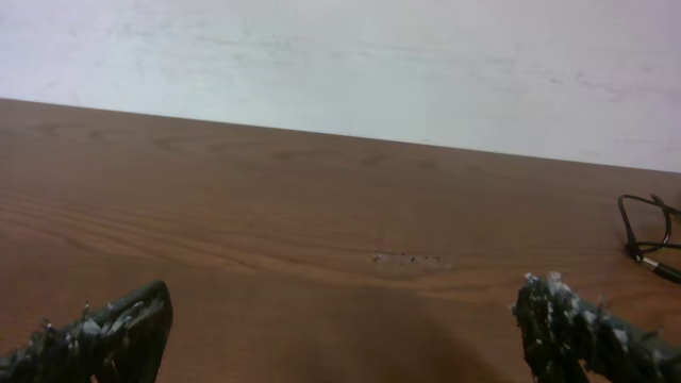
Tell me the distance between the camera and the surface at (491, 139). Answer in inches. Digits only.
23.5
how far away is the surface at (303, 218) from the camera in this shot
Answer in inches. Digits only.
15.9
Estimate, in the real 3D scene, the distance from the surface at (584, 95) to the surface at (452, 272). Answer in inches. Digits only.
16.3
